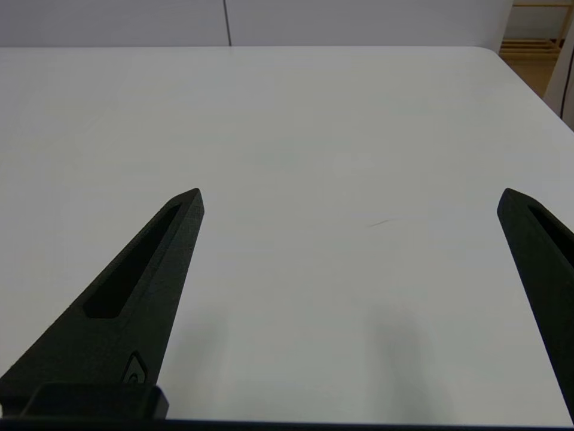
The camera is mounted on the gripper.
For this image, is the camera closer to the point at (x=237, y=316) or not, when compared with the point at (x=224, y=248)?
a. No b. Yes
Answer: b
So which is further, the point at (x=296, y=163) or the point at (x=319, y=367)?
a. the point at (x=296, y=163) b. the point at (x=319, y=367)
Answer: a
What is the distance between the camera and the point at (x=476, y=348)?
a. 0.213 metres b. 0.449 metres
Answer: a
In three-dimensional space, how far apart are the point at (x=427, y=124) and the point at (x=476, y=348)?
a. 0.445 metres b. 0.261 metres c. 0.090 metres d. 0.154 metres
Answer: b
